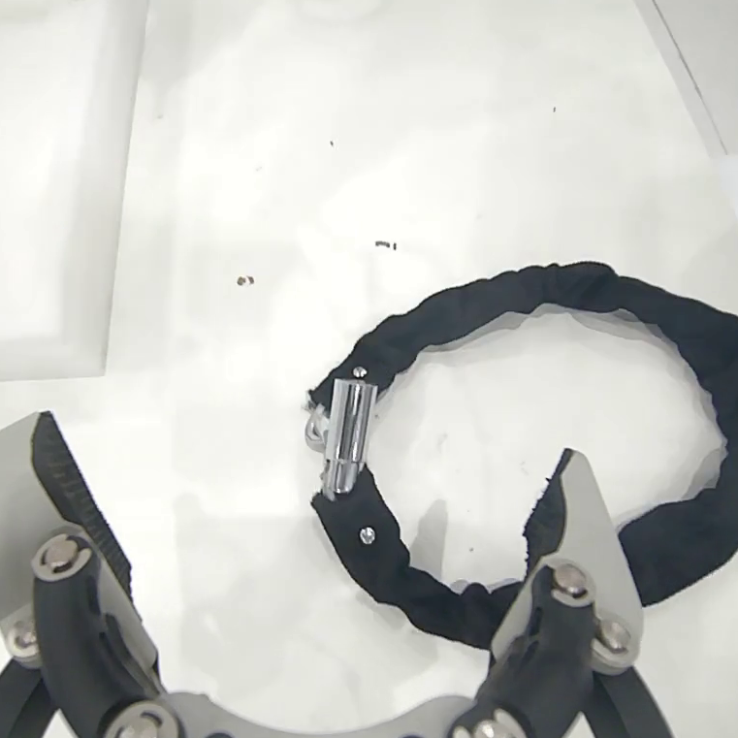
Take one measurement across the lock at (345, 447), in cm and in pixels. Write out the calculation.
True span: about 5.0 cm
Edges: (338, 495), (357, 379)
Span in pixels = sqrt((357 - 338)^2 + (495 - 379)^2) = 118 px
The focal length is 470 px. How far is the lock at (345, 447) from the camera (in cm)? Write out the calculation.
Distance from the camera = focal length * true span / span in pixels = 470 * 5.0 / 118 = 19.9 cm
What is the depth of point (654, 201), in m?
0.26
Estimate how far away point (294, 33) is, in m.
0.30
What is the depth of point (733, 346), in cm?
21.0
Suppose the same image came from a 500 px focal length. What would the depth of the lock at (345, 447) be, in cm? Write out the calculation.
Distance from the camera = focal length * true span / span in pixels = 500 * 5.0 / 118 = 21.2 cm
